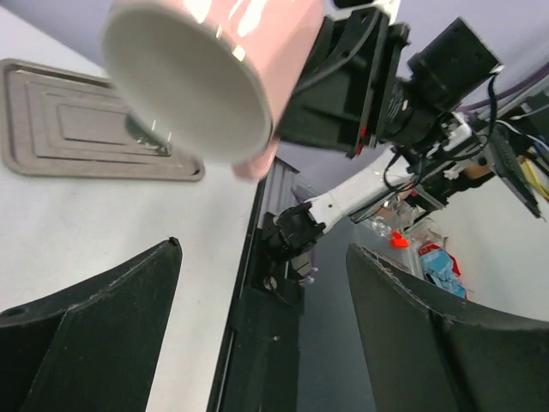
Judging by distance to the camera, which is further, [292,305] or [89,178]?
[292,305]

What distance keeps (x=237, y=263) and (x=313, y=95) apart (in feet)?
1.56

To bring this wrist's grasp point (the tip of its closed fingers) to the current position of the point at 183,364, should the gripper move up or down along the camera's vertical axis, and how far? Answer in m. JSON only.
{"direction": "down", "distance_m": 0.211}

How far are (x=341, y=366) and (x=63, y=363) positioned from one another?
681 millimetres

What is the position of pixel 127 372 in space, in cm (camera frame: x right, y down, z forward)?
(-4.3, 4.8, 9.9)

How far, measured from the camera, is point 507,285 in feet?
7.52

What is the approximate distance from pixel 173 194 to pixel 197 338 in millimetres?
276

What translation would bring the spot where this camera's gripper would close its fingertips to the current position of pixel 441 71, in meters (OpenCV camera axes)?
(0.144, -0.131, 0.126)

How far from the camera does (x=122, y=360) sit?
9.5cm

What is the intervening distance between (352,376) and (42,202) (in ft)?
2.08

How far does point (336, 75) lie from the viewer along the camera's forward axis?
23.4 centimetres

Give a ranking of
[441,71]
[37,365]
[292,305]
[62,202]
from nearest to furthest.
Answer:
1. [37,365]
2. [441,71]
3. [62,202]
4. [292,305]

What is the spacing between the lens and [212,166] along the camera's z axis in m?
0.76

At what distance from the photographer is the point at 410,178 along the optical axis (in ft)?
1.88

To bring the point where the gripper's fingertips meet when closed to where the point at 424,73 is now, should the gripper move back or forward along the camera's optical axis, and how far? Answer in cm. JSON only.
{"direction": "forward", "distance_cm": 13.3}

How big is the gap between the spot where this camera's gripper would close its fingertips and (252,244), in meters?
0.56

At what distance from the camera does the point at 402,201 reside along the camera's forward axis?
3.845 feet

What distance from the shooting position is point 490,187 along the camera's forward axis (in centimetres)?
266.7

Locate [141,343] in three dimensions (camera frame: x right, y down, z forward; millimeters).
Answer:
(-43, 43, 109)

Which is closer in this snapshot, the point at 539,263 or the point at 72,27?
the point at 72,27

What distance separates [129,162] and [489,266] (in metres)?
2.63

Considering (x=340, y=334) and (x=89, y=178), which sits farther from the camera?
(x=340, y=334)

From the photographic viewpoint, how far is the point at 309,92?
22.3cm

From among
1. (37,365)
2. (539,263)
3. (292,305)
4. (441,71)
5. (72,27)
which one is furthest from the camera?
(539,263)

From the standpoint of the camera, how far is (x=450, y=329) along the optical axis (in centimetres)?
6.1

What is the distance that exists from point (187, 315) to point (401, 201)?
2.832 feet

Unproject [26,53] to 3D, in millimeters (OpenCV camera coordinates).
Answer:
(-473, -299, 639)
